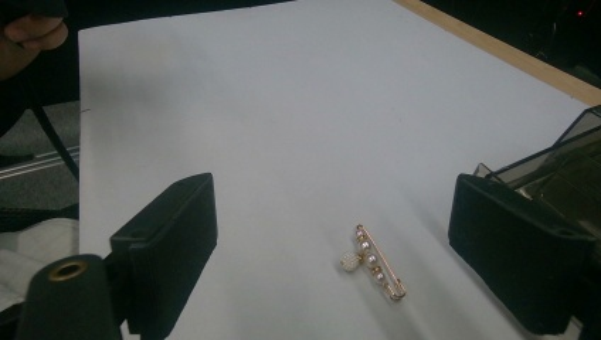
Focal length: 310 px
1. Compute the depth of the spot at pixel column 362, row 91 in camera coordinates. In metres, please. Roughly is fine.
around 0.35 metres
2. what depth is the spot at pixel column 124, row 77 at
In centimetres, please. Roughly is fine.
around 36 centimetres
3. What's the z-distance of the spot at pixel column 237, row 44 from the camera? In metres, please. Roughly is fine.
around 0.42 metres
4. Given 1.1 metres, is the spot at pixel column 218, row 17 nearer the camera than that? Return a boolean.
true
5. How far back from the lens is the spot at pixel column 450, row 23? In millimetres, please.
around 538 millimetres
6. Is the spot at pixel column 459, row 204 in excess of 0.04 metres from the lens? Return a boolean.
true
